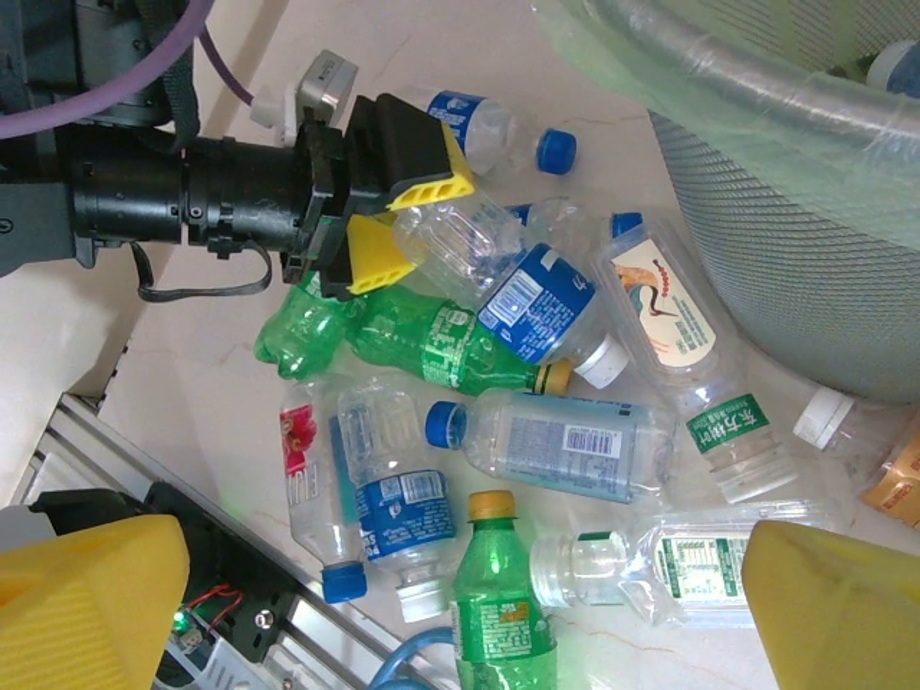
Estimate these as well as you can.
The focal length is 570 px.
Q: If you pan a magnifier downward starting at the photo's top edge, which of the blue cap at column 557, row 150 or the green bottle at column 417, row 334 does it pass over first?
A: the blue cap
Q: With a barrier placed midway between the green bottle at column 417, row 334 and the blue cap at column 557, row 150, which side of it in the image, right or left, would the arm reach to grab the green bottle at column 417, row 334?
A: left
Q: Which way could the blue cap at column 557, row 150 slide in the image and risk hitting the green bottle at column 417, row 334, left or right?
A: left
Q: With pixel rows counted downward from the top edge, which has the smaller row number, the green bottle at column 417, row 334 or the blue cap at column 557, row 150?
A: the blue cap
